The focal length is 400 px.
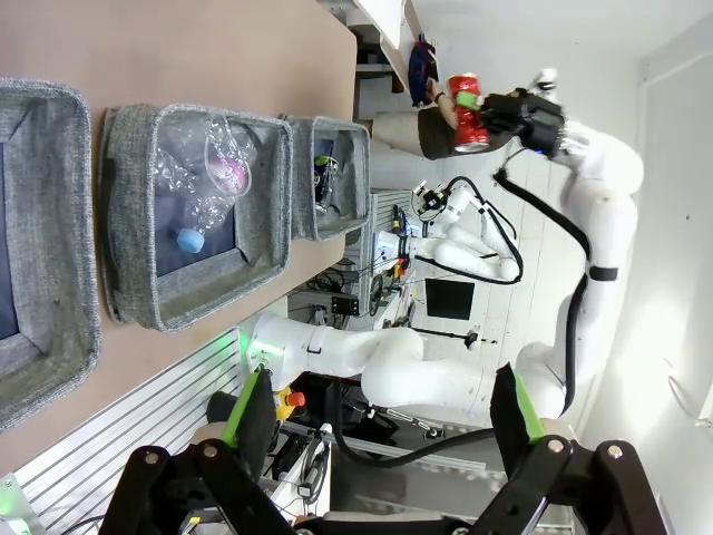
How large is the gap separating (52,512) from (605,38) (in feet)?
13.43

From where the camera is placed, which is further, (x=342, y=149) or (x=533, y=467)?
(x=342, y=149)

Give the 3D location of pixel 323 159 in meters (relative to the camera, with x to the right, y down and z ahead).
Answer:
(-0.073, -0.226, 0.783)

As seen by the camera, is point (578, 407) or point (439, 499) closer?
point (439, 499)

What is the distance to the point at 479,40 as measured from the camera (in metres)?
3.15

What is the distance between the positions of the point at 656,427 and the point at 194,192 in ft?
9.45

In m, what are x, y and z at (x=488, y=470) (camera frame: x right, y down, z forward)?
(1.180, 1.814, 3.295)

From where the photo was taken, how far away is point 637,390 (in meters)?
2.41

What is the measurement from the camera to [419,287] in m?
3.04

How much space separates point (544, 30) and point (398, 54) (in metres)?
1.78

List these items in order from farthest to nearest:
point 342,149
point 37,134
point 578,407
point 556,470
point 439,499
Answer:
point 578,407 > point 439,499 > point 342,149 > point 37,134 > point 556,470

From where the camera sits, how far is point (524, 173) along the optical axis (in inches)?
128.17

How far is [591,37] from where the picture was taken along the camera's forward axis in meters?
2.65

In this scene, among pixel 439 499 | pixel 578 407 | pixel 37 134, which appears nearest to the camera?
pixel 37 134

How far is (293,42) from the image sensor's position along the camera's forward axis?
2.131 feet

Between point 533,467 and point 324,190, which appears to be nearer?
point 533,467

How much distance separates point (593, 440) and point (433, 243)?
8.310 ft

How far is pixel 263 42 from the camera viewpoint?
0.56 meters

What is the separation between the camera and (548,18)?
8.477 feet

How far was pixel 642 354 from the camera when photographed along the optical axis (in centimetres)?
247.6

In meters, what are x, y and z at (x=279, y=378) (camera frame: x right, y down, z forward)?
(-0.194, 0.251, 0.936)

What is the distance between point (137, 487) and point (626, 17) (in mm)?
3570

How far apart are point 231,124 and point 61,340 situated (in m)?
0.36
